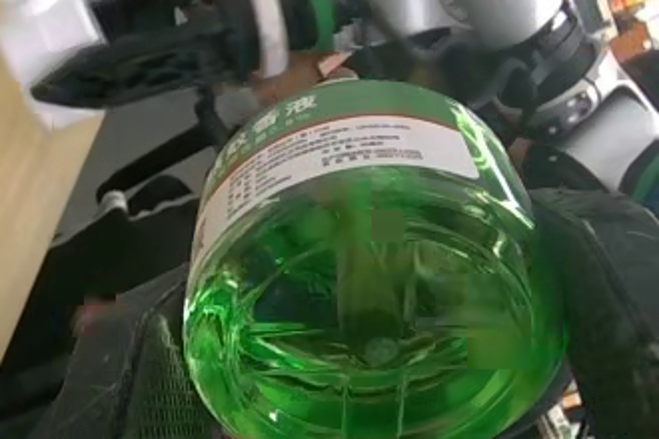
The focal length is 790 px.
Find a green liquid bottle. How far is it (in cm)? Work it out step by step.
Pixel: (372, 318)
Opposite edges: (184, 332), (534, 227)
Size in pixels = sqrt((534 - 184)^2 + (332 - 227)^2) = 365 px
Real size ≈ 3.9 cm
Depth = focal length * real size / size in pixels = 790 * 3.9 / 365 = 8.4 cm
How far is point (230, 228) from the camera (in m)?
0.084
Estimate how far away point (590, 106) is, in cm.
40.0
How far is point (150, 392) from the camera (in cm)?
7.7
